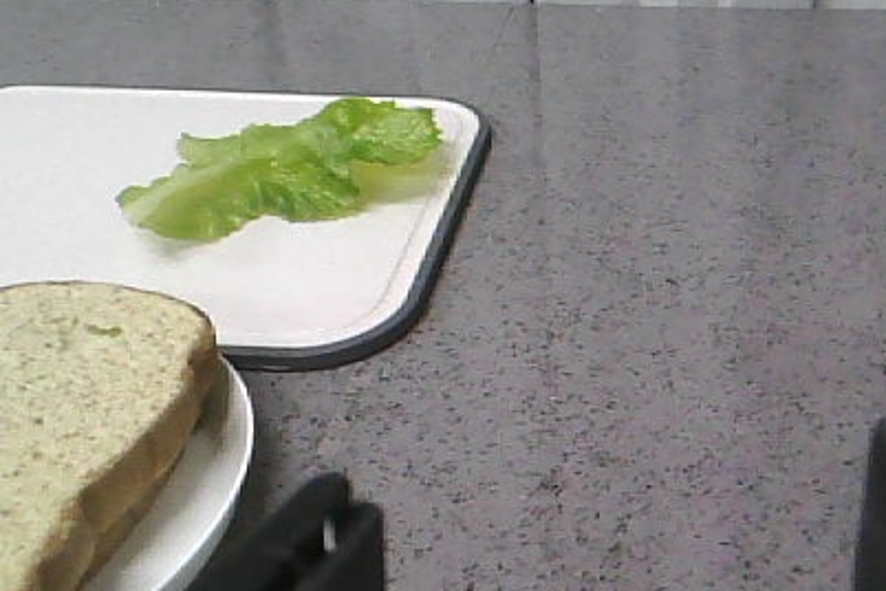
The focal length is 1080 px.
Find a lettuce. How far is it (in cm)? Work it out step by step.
Location: (287, 173)
Edges: (121, 209), (439, 135)
Apparent size = √((439 - 121)² + (209 - 135)²) = 326 px
Real size ≈ 15.0 cm
Distance from the camera = focal length × real size / apparent size = 1080 × 15.0 / 326 = 49.7 cm
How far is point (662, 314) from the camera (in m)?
0.456
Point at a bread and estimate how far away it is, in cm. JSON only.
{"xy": [49, 404], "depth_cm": 34.7}
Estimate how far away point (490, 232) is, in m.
0.516
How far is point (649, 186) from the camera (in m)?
0.553
